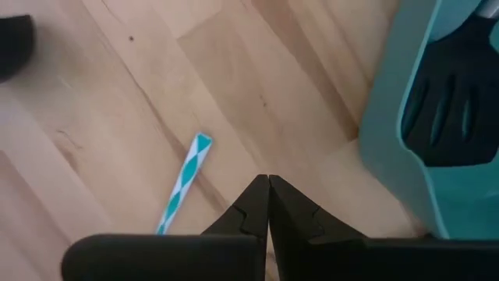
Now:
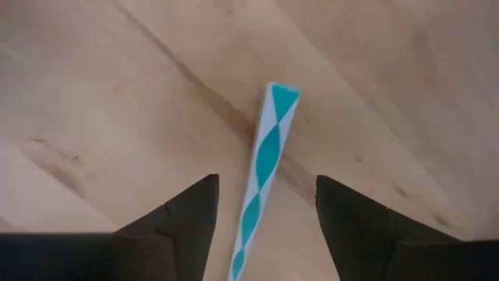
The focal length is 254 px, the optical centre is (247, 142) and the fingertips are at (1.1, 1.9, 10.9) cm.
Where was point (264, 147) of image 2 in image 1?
[188, 166]
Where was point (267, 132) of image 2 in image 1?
[191, 157]
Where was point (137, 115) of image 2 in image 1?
[123, 131]
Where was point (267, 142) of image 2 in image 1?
[190, 164]
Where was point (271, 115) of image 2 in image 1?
[195, 149]
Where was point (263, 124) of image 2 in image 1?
[190, 153]
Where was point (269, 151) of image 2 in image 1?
[190, 168]
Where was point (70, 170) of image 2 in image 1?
[75, 155]
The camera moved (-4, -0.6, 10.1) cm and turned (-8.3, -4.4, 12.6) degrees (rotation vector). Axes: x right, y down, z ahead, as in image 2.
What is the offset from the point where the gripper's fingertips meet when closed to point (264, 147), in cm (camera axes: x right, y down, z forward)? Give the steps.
Same point in image 1: (188, 166)
Lens distortion: small
Without the rotation = (188, 166) rotated by (8.3, 4.4, -12.6) degrees = (211, 139)
Parallax in x = 211 − 264 = -53 px
Pixels from centre = 211 − 247 = -36 px
Depth = (focal length × move right − pixels from centre × move ahead) / parallax = (254 × (-4) − (-36) × 10.1) / (-53) = (-1016 − (-363.6)) / (-53) = -652.4 / (-53) = 12.3 cm
Right of the camera = (x − centre x) × depth / focal length = (264 − 247) × 12.3 / 254 = 0.8 cm
Down from the camera = (y − centre y) × depth / focal length = (147 − 142) × 12.3 / 254 = 0.2 cm
Offset = (right, down, depth) − fingertips = (0.8, 0.2, 12.3) − (1.1, 1.9, 10.9) = (-0.3, -1.7, 1.4) cm
Would closing now pinch that exact spot? no
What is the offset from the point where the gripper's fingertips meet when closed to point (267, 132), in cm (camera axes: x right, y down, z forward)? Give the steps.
Same point in image 1: (191, 157)
Lens distortion: small
Without the rotation = (191, 157) rotated by (8.3, 4.4, -12.6) degrees = (212, 130)
Parallax in x = 212 − 267 = -55 px
Pixels from centre = 212 − 247 = -35 px
Depth = (focal length × move right − pixels from centre × move ahead) / parallax = (254 × (-4) − (-35) × 10.1) / (-55) = (-1016 − (-353.5)) / (-55) = -662.5 / (-55) = 12.0 cm
Right of the camera = (x − centre x) × depth / focal length = (267 − 247) × 12.0 / 254 = 0.9 cm
Down from the camera = (y − centre y) × depth / focal length = (132 − 142) × 12.0 / 254 = -0.5 cm
Offset = (right, down, depth) − fingertips = (0.9, -0.5, 12.0) − (1.1, 1.9, 10.9) = (-0.2, -2.4, 1.1) cm
Would closing now pinch that exact spot? no
